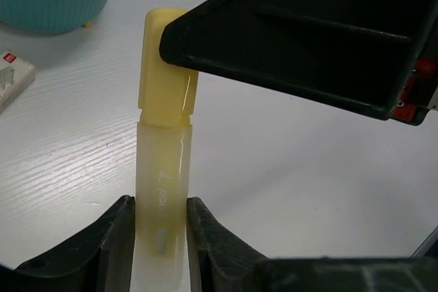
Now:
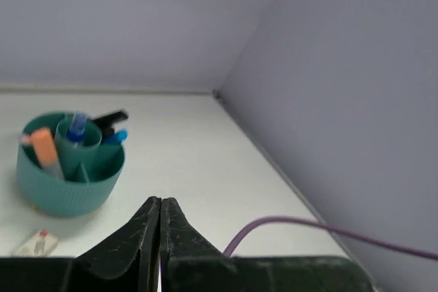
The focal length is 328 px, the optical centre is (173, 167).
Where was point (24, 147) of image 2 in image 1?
out of view
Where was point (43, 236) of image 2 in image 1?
[9, 62]
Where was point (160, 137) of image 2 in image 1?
out of view
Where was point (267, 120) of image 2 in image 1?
out of view
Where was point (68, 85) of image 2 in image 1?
out of view
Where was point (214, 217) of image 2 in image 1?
hidden
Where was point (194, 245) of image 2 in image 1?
on the gripper
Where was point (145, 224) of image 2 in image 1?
on the gripper
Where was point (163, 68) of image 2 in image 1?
out of view
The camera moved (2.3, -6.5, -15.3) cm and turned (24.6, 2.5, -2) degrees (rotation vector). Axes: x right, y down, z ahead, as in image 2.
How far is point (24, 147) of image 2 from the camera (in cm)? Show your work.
Same point in image 1: out of view, so can't triangulate
Estimated depth ≈ 42.0 cm
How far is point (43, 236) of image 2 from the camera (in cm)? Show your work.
Same point in image 1: (9, 62)
Lens distortion: small
Corrected for the turn = (9, 62) rotated by (-24.6, -2.5, 2) degrees = (0, 200)
Parallax in x = 0 − 43 = -43 px
Pixels from centre = 0 − 173 = -173 px
Depth = (focal length × move right − pixels from centre × move ahead) ÷ parallax = (328 × 2.3 − (-173) × (-15.3)) ÷ (-43) = (754.4 − 2646.9) ÷ (-43) = -1892.5 ÷ (-43) = 44.0 cm
